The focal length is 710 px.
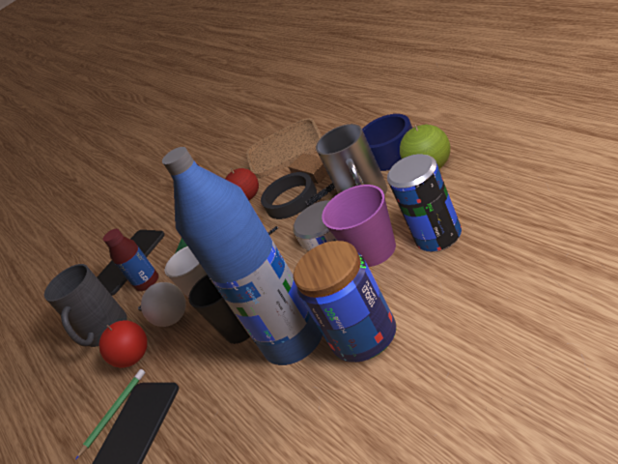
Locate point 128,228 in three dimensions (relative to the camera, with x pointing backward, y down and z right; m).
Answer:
(-1.377, -0.007, -0.349)

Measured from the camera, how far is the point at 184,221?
0.790 metres

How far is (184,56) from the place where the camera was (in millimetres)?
2015

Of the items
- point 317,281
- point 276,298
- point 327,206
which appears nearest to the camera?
point 317,281

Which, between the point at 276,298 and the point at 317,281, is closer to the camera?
the point at 317,281

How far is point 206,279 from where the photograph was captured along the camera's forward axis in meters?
0.987

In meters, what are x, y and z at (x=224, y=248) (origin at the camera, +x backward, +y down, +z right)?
(-0.799, 0.019, -0.095)

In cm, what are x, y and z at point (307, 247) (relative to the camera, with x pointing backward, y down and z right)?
(-106.7, 2.4, -0.2)

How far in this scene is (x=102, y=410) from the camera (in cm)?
100.1

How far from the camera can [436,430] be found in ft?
2.457

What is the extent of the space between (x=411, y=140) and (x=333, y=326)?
36.5 centimetres

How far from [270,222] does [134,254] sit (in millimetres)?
227

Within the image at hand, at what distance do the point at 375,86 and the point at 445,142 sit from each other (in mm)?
370

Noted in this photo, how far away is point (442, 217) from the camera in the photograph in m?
0.923

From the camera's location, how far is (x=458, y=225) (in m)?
0.951

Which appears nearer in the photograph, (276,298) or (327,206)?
(276,298)

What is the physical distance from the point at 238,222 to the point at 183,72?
48.40 inches

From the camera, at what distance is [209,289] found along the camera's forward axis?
99.2 centimetres

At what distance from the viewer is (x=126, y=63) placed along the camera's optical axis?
2204 mm

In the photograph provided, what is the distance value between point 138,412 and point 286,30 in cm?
117.4

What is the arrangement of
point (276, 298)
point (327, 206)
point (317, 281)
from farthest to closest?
point (327, 206) > point (276, 298) > point (317, 281)

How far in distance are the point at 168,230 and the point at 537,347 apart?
29.37 inches
